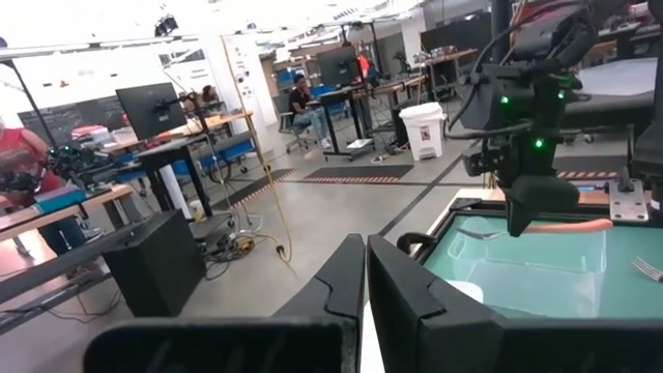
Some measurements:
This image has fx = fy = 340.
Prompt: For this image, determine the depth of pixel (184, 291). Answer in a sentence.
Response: From where the picture was taken, pixel (184, 291) is about 7.6 feet away.

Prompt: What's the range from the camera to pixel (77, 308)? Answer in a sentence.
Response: The camera is separated from pixel (77, 308) by 8.4 feet.

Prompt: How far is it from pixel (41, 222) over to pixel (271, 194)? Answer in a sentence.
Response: distance from pixel (41, 222) to pixel (271, 194) is roughly 7.6 feet

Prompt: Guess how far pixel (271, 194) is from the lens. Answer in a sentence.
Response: The camera sees pixel (271, 194) at a depth of 13.5 feet.

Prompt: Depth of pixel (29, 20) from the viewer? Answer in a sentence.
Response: Pixel (29, 20) has a depth from the camera of 12.0 feet.

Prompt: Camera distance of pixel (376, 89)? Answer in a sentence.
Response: The z-distance from the camera to pixel (376, 89) is 15.2 feet.

